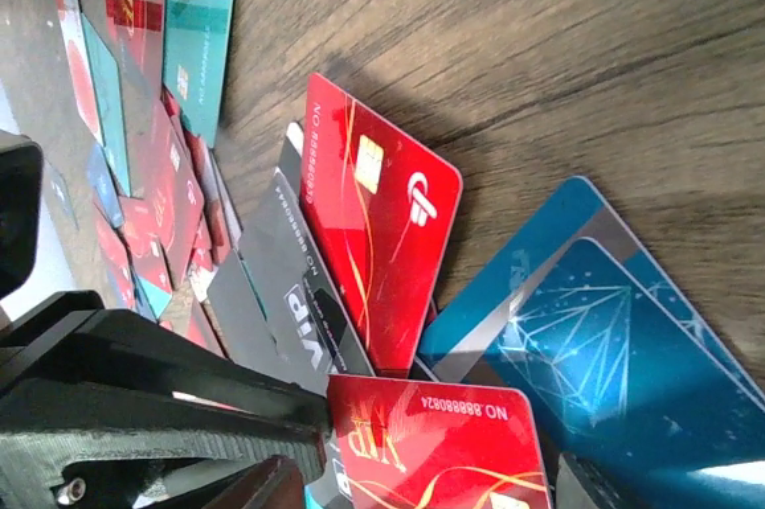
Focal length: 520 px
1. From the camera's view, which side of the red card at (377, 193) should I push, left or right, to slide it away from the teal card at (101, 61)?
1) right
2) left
2
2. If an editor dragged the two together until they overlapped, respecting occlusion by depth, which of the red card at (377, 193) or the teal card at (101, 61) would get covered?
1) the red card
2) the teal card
2
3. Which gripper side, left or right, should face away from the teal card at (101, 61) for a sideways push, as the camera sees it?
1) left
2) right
2
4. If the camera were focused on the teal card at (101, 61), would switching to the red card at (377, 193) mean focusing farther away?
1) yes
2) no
2
